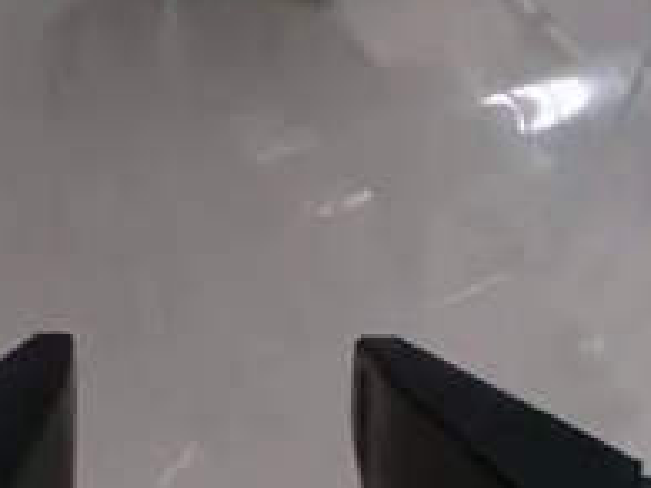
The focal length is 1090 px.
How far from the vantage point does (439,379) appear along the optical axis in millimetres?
97

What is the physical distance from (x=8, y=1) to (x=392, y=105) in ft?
0.379

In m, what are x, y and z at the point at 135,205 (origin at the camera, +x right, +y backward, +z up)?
(-0.048, -0.267, 0.010)

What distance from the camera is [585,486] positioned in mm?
77

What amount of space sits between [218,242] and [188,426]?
0.171 ft

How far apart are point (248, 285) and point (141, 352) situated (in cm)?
3.2

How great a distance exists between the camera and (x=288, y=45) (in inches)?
12.61

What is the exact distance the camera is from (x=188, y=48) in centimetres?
31.0

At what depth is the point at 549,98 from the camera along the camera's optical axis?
1.070ft

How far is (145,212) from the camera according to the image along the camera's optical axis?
0.266 metres

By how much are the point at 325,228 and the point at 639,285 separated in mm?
77

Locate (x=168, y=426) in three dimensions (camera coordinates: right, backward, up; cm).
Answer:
(-3.4, -22.9, -3.8)

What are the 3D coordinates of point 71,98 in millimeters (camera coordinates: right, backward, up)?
(-69, -287, 39)

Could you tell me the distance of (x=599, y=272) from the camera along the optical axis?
28.5 cm

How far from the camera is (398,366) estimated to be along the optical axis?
0.099 metres

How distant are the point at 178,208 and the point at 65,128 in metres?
0.039

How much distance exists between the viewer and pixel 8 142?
0.272 meters

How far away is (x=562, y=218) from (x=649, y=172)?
34mm
